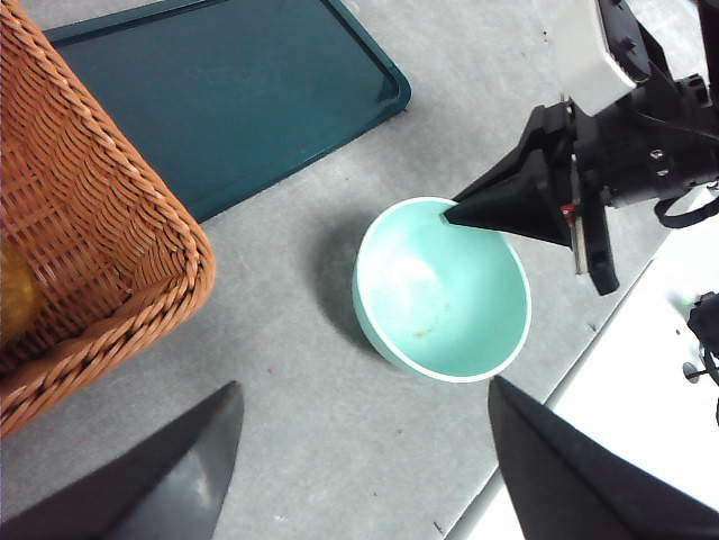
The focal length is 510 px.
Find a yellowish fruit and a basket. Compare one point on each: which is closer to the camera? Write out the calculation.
Yellowish fruit: at (20, 298), depth ~ 24.0 cm
Basket: at (120, 259), depth ~ 28.7 cm
Compare the depths: 24.0 < 28.7
Closer: yellowish fruit
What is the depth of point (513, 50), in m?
0.555
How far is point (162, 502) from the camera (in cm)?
8.4
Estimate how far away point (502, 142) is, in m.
0.486
